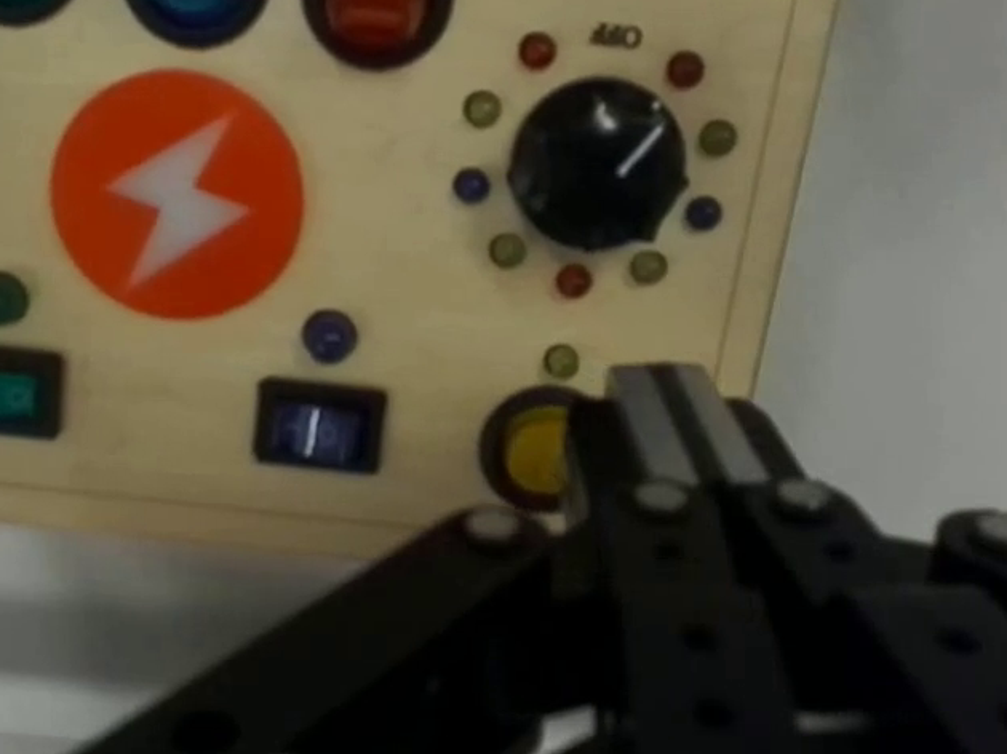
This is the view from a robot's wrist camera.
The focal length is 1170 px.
- Turn the image upside down: which of the black knob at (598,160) or the yellow button at (534,440) would now appear lower? Format: JSON
- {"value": "the black knob"}
- In pixel coordinates with the origin at the top-left and y increasing downward, which has the smaller y value: the yellow button at (534,440) or the black knob? Format: JSON
- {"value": "the black knob"}
